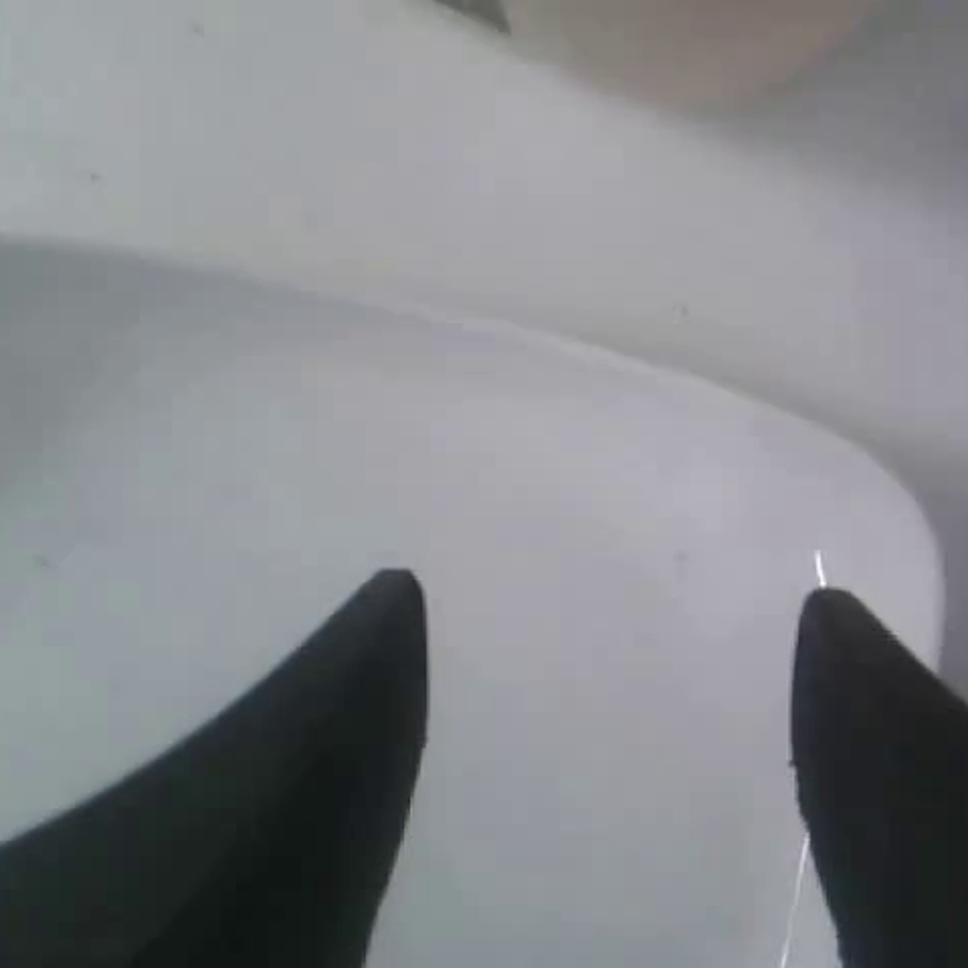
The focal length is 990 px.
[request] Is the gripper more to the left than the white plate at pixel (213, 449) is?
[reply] no
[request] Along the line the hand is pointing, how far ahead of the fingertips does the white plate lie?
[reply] 10.7 centimeters
